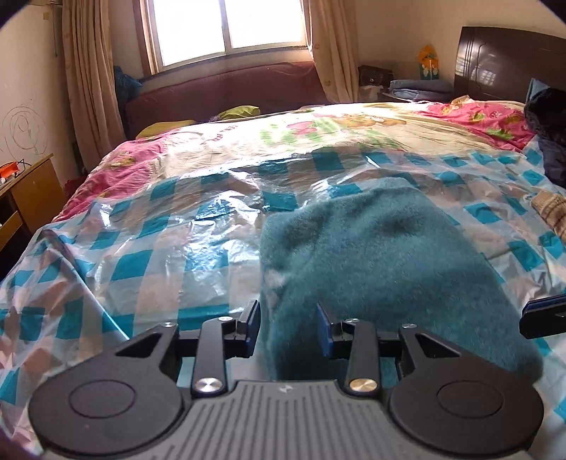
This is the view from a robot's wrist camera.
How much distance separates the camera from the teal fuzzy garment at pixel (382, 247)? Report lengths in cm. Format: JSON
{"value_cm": 22.5}

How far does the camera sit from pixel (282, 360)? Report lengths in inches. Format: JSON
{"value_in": 6.3}

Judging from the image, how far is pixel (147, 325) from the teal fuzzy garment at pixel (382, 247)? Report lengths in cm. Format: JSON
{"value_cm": 24.4}

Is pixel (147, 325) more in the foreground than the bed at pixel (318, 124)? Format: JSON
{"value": true}

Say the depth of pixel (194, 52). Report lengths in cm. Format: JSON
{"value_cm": 173.8}

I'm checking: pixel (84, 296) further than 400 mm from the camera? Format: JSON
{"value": false}

